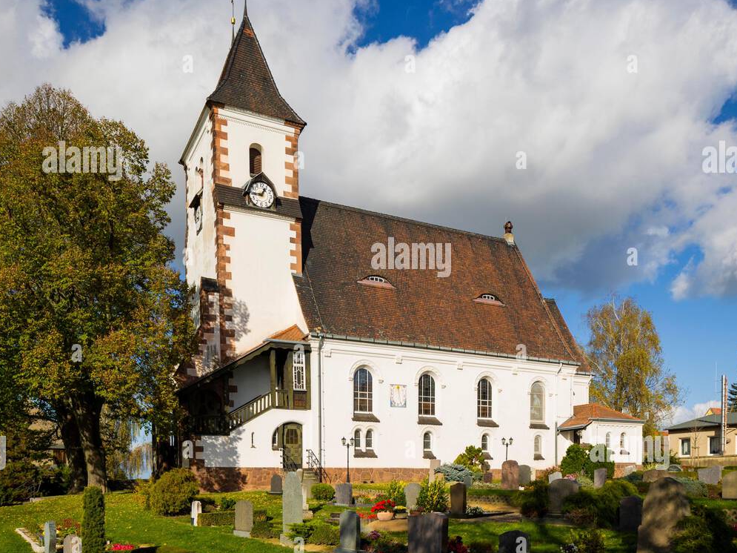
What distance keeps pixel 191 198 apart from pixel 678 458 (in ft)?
117

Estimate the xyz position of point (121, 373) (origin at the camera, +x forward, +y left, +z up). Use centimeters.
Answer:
(2481, 862, -343)

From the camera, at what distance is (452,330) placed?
124 ft

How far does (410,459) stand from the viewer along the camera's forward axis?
34609 mm

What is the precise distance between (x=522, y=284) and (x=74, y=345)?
27.4 metres

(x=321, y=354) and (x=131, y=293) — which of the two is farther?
(x=321, y=354)

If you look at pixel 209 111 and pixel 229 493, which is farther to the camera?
pixel 209 111

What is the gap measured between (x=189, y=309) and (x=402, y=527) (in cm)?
1541

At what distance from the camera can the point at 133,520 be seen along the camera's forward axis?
21381 mm

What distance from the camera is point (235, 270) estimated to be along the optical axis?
110 feet

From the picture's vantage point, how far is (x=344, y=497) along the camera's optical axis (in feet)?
77.7

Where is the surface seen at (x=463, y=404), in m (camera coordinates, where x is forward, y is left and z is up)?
(36.89, -5.10, -6.88)

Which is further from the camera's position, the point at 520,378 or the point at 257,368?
the point at 520,378

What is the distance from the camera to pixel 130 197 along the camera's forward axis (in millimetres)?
27796

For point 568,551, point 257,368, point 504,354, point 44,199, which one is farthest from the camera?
point 504,354

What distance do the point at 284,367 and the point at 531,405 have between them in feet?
50.7

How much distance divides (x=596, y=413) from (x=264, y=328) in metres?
19.8

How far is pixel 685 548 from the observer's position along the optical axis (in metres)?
12.5

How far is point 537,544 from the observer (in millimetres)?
16035

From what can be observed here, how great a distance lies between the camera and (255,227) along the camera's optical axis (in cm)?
3422

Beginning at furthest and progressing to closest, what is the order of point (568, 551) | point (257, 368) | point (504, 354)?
point (504, 354)
point (257, 368)
point (568, 551)

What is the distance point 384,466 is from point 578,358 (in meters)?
15.6

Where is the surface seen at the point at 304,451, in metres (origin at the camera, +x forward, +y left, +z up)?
(31.71, 2.93, -7.97)
